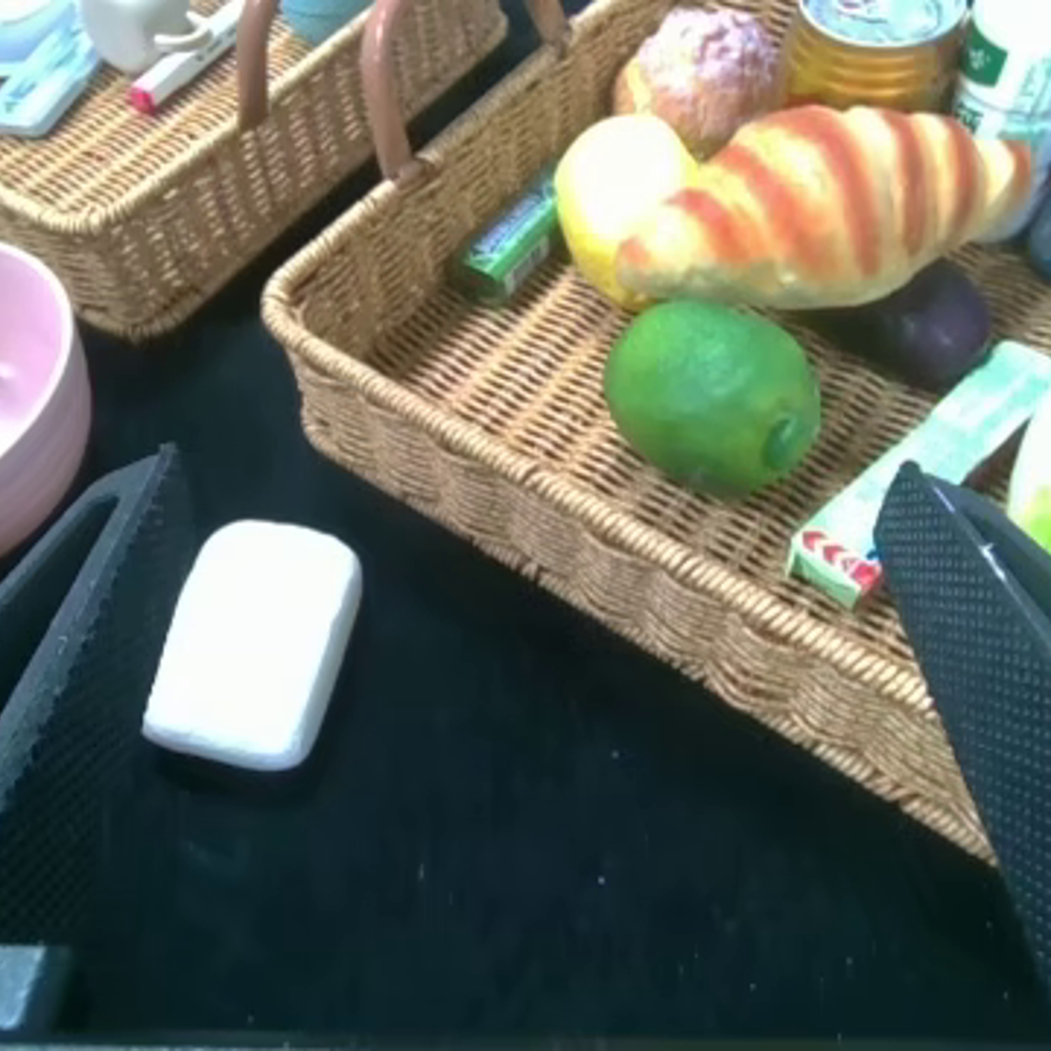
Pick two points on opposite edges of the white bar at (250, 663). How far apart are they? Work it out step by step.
Actual span: about 8.8 cm
Opposite edges: (221, 763), (291, 525)
Apparent span = sqrt((291 - 221)^2 + (763 - 525)^2) = 248 px
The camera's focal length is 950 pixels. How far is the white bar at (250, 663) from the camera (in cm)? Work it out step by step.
Depth = focal length * actual span / apparent span = 950 * 8.8 / 248 = 33.7 cm
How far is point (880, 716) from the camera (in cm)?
26.8
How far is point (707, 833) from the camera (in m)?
0.30
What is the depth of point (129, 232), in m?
0.40
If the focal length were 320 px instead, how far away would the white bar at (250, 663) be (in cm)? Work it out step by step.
Depth = focal length * actual span / apparent span = 320 * 8.8 / 248 = 11.4 cm
